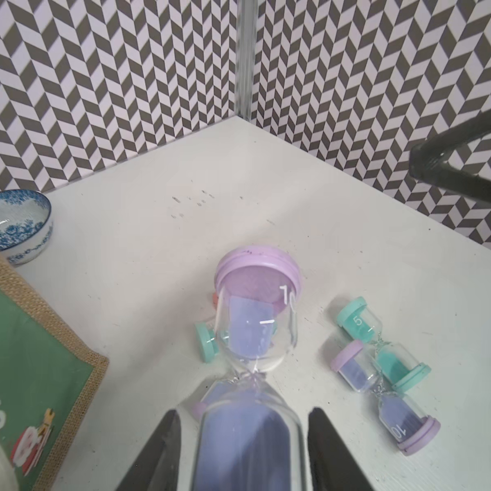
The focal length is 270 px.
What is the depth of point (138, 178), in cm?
51.6
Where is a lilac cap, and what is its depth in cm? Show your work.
Pixel: (422, 437)
Endpoints: (403, 453), (437, 420)
Apparent size = sqrt((437 - 403)**2 + (453 - 420)**2) = 47 px
Actual size ~ 4.1 cm
Distance = focal length * actual size / apparent size = 270 * 4.1 / 47 = 23.6 cm
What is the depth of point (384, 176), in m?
0.577
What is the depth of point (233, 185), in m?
0.512
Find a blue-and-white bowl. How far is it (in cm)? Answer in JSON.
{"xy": [10, 215], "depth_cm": 42.0}
